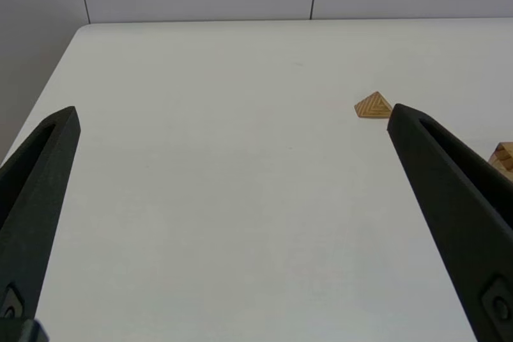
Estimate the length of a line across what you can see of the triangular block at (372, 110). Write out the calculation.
True size ≈ 3.8 cm
Endpoints: (361, 118), (387, 101)
Size in the image = sqrt((387 - 361)^2 + (118 - 101)^2) = 31 px
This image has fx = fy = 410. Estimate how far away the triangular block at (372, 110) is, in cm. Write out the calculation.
Distance from the camera = focal length * true size / size in the image = 410 * 3.8 / 31 = 50.3 cm
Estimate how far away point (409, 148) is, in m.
0.110
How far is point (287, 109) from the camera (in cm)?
53.1
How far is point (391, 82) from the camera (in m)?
0.574
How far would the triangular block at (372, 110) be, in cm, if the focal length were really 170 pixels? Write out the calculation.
Distance from the camera = focal length * true size / size in the image = 170 * 3.8 / 31 = 20.8 cm
